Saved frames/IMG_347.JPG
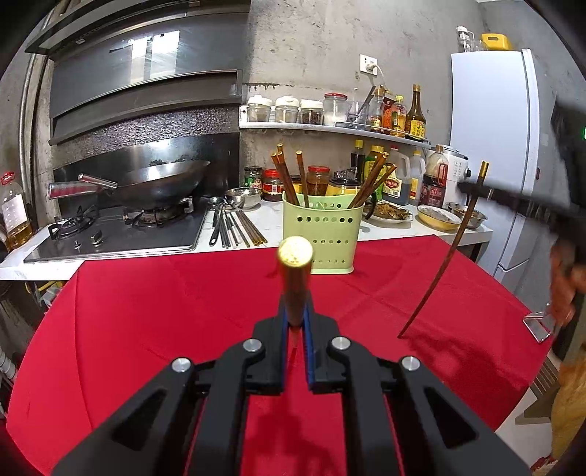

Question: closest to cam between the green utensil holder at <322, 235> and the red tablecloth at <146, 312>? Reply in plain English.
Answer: I'd say the red tablecloth.

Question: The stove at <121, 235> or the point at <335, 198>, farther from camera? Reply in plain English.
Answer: The stove at <121, 235> is further.

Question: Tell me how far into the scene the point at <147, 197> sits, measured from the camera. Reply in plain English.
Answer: 47.5 centimeters or so.

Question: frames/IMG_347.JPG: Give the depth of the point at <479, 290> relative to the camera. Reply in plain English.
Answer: About 35.8 centimeters from the camera.

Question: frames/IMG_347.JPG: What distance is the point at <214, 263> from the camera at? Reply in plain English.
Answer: Estimated at 42.3 centimeters.

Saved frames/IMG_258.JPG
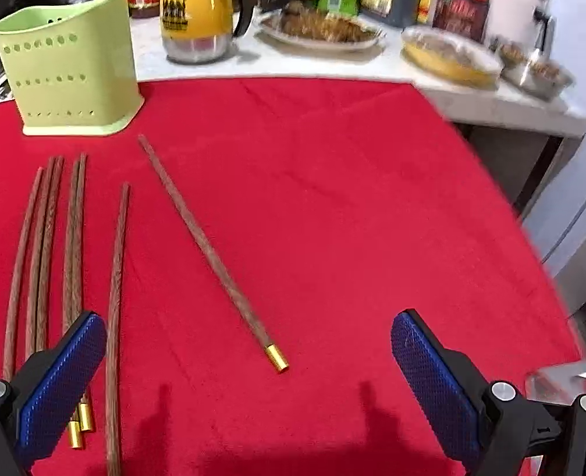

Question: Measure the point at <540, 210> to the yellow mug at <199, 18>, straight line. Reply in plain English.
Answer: Best guess: 87.8 centimeters.

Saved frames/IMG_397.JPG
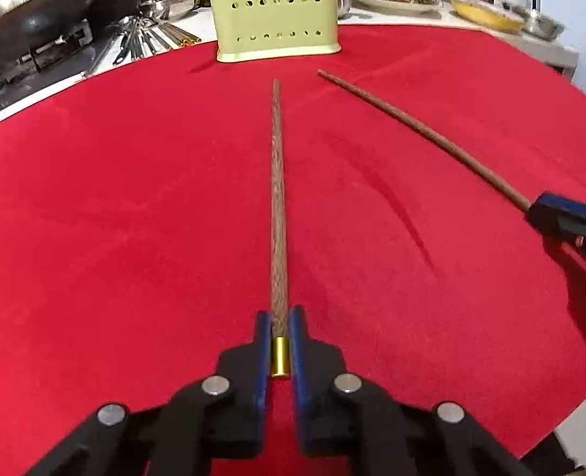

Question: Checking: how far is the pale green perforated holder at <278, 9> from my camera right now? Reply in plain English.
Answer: Roughly 28.4 centimeters from the viewpoint.

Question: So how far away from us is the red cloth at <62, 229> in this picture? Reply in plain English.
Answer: I'd say 17.2 centimeters.

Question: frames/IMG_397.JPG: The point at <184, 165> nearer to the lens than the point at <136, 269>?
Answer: no

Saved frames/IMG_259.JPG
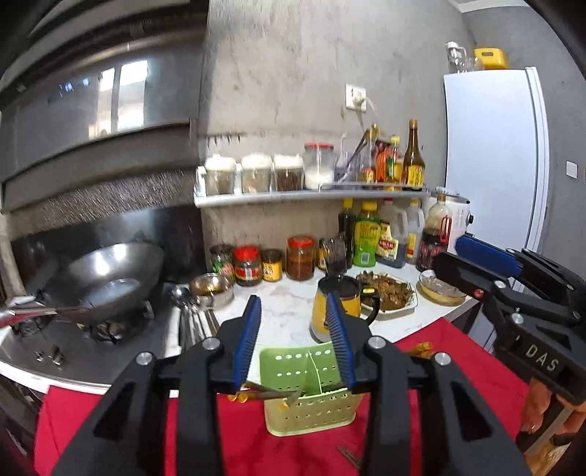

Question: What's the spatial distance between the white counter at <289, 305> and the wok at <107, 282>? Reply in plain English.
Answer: Roughly 54.3 centimeters in a straight line.

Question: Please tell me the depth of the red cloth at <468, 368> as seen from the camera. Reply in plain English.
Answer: 31.6 centimeters from the camera.

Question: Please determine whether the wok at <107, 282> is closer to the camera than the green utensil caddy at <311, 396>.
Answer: no

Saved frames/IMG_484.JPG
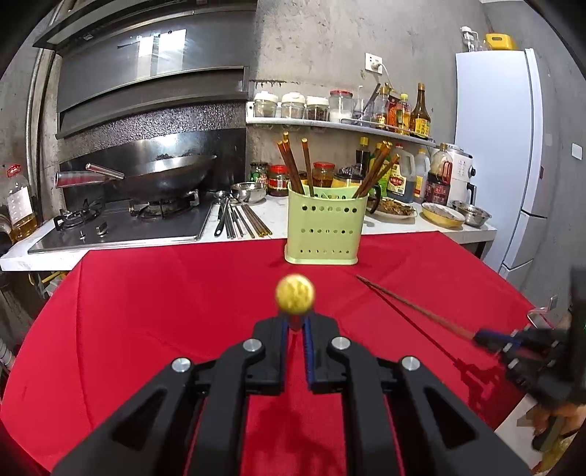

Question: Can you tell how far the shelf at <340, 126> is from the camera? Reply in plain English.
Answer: Around 68.7 centimeters.

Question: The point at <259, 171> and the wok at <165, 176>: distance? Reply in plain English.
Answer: approx 38.1 centimeters

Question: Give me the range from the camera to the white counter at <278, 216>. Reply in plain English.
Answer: Close to 63.8 centimeters.

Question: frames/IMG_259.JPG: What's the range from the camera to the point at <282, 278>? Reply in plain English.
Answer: Roughly 73.8 centimeters from the viewpoint.

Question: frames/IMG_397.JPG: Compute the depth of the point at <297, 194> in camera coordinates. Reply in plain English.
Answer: Roughly 18.1 centimeters.

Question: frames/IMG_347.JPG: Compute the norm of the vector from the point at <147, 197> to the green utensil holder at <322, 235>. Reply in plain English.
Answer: Approximately 44.0 centimeters.

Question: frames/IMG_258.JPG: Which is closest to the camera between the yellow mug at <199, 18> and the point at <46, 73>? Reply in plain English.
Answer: It looks like the point at <46, 73> is nearer.

